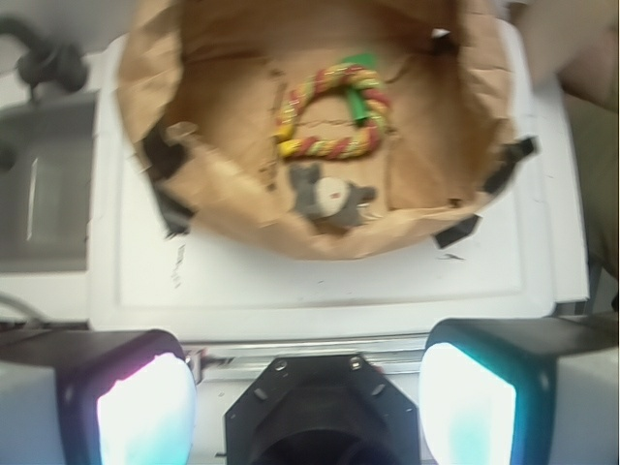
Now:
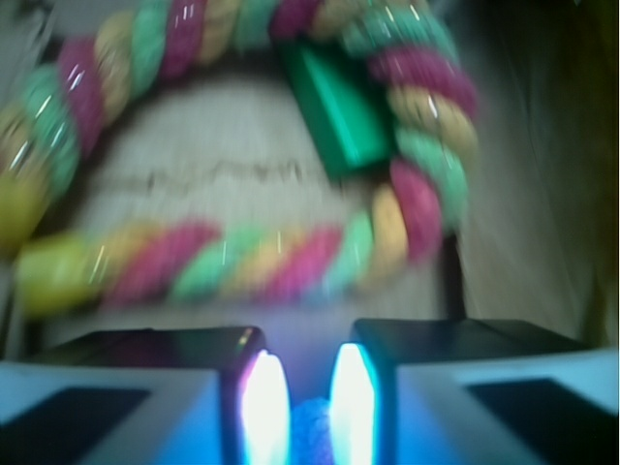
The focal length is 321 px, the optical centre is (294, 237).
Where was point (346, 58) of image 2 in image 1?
[361, 90]
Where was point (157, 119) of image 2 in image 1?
[308, 107]
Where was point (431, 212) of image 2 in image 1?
[375, 132]
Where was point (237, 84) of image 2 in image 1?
[331, 97]
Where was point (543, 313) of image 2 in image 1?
[435, 180]
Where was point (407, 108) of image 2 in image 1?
[370, 105]
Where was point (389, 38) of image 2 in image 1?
[368, 86]
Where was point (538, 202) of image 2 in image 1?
[443, 140]
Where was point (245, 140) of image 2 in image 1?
[332, 114]
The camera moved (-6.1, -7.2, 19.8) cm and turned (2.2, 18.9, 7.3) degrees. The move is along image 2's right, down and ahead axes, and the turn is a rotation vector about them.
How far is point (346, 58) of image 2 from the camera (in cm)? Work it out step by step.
In image 1: (361, 90)
Lens distortion: small
Corrected for the turn = (361, 90) rotated by (-2.2, -18.9, -7.3) degrees = (236, 105)
Shift in x = 236 - 346 = -110 px
Pixels from centre = 236 - 294 = -58 px
Depth = (focal length · move right - pixels from centre · move ahead) / shift = (321 · (-6.1) - (-58) · 19.8) / (-110) = (-1958.1 - (-1148.4)) / (-110) = -809.7 / (-110) = 7.4 cm
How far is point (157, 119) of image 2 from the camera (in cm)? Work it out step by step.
In image 1: (308, 107)
Lens distortion: small
Corrected for the turn = (308, 107) rotated by (-2.2, -18.9, -7.3) degrees = (184, 121)
Shift in x = 184 - 157 = 27 px
Pixels from centre = 184 - 294 = -110 px
Depth = (focal length · move right - pixels from centre · move ahead) / shift = (321 · (-6.1) - (-110) · 19.8) / 27 = (-1958.1 - (-2178)) / 27 = 219.9 / 27 = 8.1 cm
